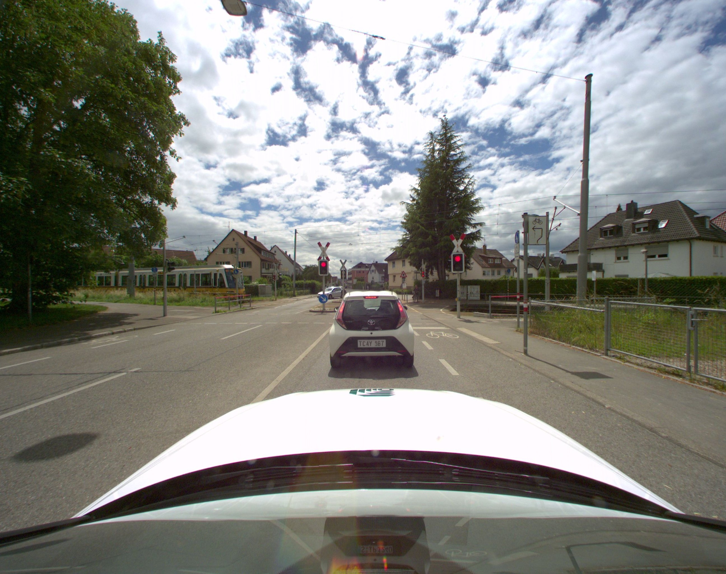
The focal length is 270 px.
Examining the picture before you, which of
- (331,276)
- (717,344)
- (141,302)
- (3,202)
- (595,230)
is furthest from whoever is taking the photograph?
(331,276)

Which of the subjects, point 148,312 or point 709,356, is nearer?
point 709,356

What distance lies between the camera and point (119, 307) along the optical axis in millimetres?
19306

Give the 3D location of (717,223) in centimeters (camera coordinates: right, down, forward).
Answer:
(4530, -792, 3518)

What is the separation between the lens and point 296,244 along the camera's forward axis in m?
40.6

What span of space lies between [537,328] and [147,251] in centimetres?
1871

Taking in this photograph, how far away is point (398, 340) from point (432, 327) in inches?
224

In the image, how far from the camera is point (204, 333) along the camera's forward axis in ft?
30.4

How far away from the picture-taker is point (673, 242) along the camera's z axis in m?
27.3

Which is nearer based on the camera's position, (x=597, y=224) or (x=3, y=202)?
(x=3, y=202)

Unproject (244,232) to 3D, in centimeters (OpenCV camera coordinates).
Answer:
(-2690, -1125, 5899)

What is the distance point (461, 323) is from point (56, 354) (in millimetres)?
12381

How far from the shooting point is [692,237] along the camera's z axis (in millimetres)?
25803

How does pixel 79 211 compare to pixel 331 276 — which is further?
pixel 331 276

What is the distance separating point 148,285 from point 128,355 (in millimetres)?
30398

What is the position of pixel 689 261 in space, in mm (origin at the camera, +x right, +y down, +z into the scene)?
(31195, -2294, 26377)

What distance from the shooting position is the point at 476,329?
9507mm

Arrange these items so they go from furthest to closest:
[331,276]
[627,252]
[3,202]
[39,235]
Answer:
[331,276] → [627,252] → [39,235] → [3,202]

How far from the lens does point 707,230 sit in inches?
1076

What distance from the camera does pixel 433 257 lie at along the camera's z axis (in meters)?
28.9

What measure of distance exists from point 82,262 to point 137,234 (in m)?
3.66

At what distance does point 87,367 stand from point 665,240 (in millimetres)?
42564

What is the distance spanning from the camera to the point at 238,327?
435 inches
